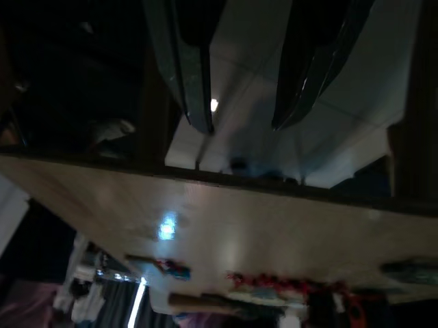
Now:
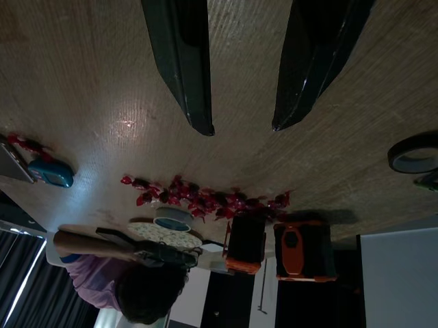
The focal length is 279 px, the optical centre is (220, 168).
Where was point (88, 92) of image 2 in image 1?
[209, 250]
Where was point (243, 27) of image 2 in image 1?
[290, 238]
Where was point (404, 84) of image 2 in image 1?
[386, 250]
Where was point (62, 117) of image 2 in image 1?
[192, 255]
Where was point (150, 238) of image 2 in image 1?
[244, 299]
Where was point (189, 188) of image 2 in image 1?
[271, 278]
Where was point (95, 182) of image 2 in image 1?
[205, 274]
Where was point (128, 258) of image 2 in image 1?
[227, 314]
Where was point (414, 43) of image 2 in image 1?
[379, 242]
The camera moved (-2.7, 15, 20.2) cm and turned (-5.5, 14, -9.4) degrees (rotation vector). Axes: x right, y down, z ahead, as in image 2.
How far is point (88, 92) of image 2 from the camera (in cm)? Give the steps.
Same point in image 1: (209, 250)
Lens distortion: small
With the camera's turn undone = (209, 250) rotated by (5.5, -14, 9.4) degrees = (128, 216)
Disparity in y = 216 − 92 = 124 px
Pixels from centre = 216 − 168 = 48 px
Depth = (focal length × move down − pixels from centre × move ahead) ÷ disparity = (279 × 15 − 48 × 20.2) ÷ 124 = (4185 − 969.6) ÷ 124 = 3215.4 ÷ 124 = 25.9 cm
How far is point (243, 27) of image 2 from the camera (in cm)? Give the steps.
Same point in image 1: (290, 238)
Lens distortion: small
With the camera's turn undone = (290, 238) rotated by (5.5, -14, 9.4) degrees = (210, 213)
Disparity in y = 213 − 27 = 186 px
Pixels from centre = 213 − 168 = 45 px
Depth = (focal length × move down − pixels from centre × move ahead) ÷ disparity = (279 × 15 − 45 × 20.2) ÷ 186 = (4185 − 909) ÷ 186 = 3276 ÷ 186 = 17.6 cm
